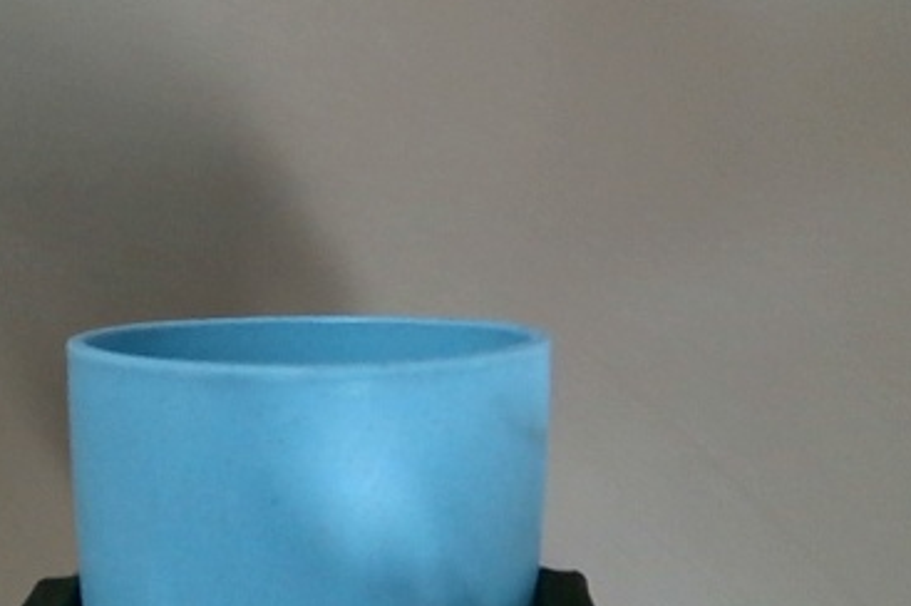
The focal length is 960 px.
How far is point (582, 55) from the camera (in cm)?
31.3
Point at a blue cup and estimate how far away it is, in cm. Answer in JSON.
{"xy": [311, 495], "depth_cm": 12.2}
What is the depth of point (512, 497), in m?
0.139
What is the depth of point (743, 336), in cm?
30.8
